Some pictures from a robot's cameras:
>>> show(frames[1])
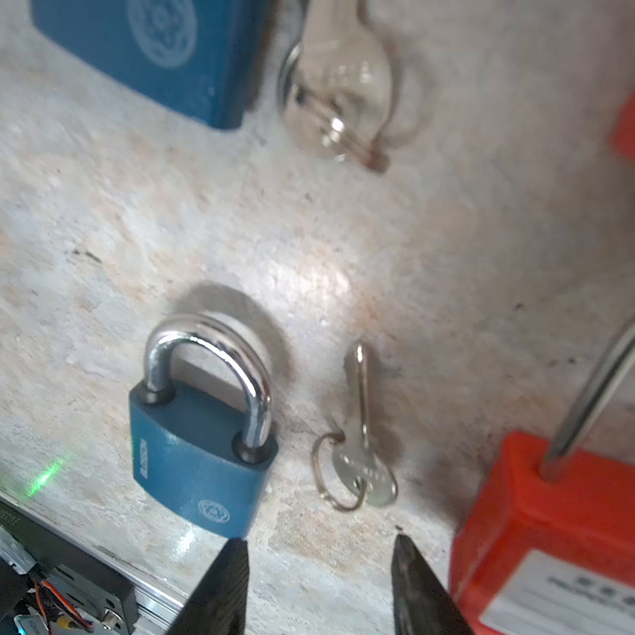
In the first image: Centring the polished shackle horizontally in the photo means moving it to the right.
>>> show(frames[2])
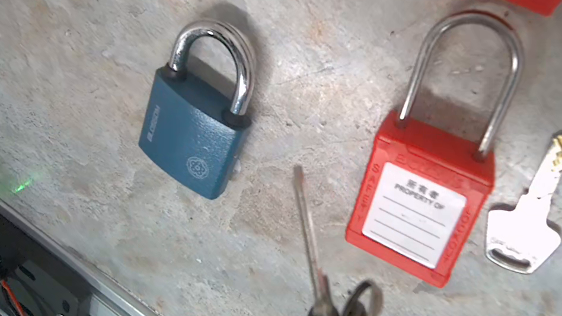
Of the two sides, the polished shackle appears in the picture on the right.
